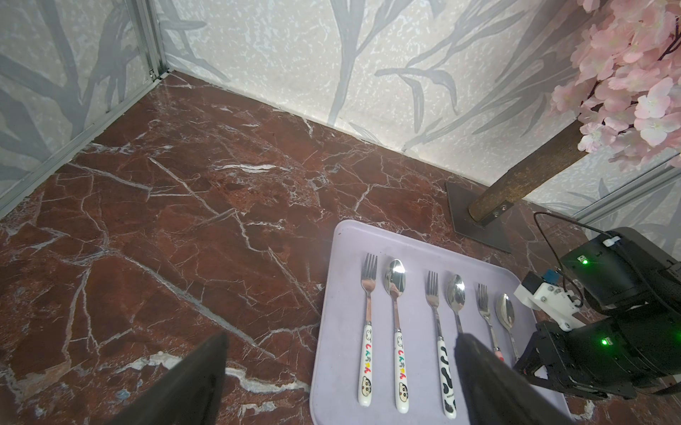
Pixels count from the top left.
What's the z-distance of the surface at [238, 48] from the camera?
19.3 inches
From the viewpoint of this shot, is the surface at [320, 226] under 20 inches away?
yes
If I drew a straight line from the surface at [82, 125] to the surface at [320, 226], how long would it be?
17.2 inches
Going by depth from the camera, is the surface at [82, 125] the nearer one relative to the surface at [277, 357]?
no
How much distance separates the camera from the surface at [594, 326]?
11.1 inches
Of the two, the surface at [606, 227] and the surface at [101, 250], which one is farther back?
the surface at [606, 227]
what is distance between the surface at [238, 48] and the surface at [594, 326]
27.9 inches
